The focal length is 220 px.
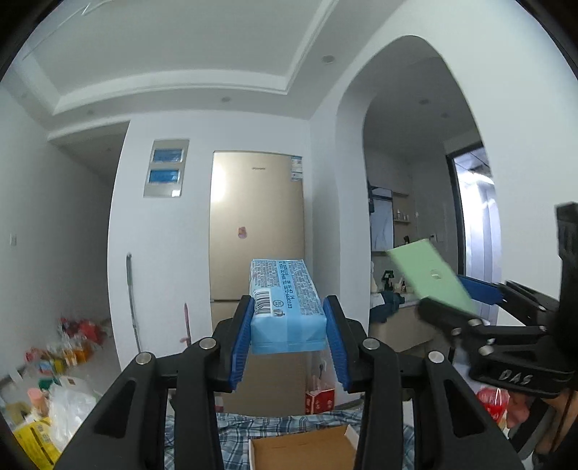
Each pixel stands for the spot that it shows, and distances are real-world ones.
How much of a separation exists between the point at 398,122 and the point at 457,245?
123.6cm

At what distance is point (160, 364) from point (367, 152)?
2311 millimetres

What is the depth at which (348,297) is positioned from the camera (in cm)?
136.9

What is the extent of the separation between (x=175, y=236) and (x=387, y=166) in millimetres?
2084

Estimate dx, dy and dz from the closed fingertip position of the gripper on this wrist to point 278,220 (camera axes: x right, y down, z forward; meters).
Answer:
(-0.060, -0.160, 1.066)

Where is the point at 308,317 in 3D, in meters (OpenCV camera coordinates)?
(0.010, 0.038, 0.110)

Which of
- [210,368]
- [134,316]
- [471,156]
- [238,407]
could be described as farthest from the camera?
[471,156]

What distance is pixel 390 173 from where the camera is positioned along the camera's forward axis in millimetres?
2051

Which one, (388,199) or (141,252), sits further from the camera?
(388,199)

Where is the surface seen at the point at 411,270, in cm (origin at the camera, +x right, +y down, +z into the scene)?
(9.5, 2.1, 15.4)

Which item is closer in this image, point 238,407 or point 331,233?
point 238,407

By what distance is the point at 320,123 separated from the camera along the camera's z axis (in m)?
1.628

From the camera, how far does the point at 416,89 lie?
1090 millimetres

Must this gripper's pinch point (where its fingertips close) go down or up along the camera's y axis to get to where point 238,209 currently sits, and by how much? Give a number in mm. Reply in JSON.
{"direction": "up", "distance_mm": 216}

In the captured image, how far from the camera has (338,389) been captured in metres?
1.320

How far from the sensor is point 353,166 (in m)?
1.442

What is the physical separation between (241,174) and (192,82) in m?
1.035

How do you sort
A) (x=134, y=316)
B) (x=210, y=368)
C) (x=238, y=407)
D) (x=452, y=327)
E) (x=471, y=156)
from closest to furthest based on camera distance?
(x=210, y=368) < (x=452, y=327) < (x=238, y=407) < (x=134, y=316) < (x=471, y=156)

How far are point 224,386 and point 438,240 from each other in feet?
7.572

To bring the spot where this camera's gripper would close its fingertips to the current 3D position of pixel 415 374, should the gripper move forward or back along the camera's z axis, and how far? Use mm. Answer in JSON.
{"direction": "back", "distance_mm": 68}

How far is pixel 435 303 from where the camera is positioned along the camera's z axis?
0.125 m

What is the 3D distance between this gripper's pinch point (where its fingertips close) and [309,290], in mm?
15

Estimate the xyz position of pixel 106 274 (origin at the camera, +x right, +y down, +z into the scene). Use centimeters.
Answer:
(-283.6, 46.8, 254.8)

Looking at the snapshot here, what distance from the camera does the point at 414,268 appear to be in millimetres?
157

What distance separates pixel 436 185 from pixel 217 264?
6.955 ft

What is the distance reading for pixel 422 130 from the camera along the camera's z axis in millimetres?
1588

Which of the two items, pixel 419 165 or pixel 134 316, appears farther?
pixel 419 165
